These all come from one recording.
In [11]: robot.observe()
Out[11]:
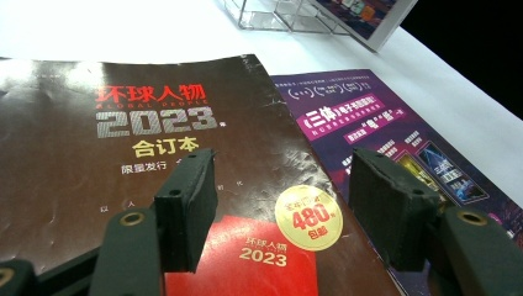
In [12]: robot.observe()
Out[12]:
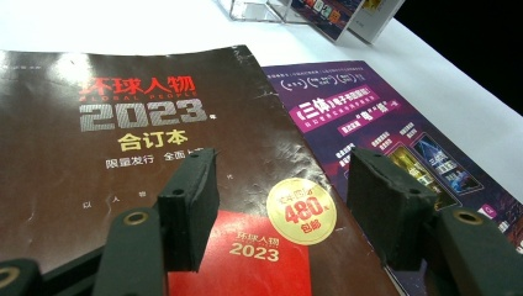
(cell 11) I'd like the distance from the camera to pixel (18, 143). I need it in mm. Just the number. 146
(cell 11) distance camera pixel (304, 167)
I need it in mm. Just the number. 195
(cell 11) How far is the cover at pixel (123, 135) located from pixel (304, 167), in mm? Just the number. 124
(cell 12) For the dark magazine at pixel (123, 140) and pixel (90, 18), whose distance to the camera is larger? pixel (90, 18)
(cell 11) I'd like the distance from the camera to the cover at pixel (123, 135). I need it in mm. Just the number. 171
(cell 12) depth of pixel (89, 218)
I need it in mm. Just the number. 129
